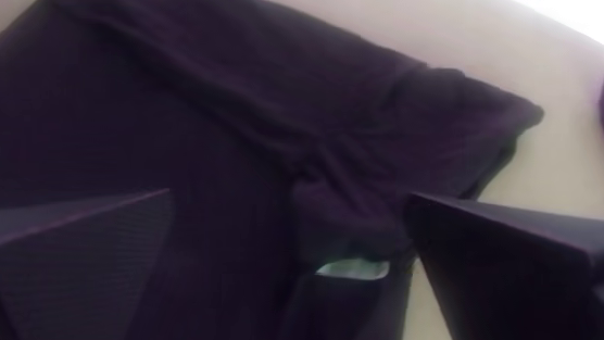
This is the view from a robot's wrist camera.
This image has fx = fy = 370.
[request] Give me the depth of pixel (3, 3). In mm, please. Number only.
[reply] 442
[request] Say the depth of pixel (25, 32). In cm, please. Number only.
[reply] 39.7
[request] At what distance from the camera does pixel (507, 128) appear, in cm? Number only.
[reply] 26.2
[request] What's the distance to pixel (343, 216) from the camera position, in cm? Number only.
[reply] 23.5
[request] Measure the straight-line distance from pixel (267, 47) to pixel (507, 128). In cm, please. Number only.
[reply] 22.9
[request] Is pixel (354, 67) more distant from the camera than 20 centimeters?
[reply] yes
